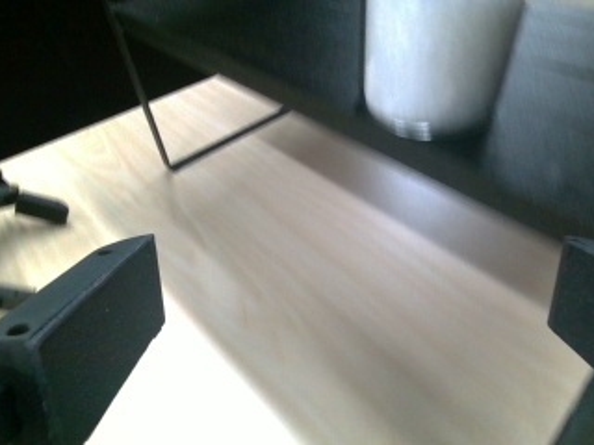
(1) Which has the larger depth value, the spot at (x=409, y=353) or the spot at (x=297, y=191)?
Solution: spot at (x=297, y=191)
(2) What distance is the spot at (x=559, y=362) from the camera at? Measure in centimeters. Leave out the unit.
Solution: 31
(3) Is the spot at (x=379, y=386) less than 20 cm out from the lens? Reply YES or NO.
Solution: NO
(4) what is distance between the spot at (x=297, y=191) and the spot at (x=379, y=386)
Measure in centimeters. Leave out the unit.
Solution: 25
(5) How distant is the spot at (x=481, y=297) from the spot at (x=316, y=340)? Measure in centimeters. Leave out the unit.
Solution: 16
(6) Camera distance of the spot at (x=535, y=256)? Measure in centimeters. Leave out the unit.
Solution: 39
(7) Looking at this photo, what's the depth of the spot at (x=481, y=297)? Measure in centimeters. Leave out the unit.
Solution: 36
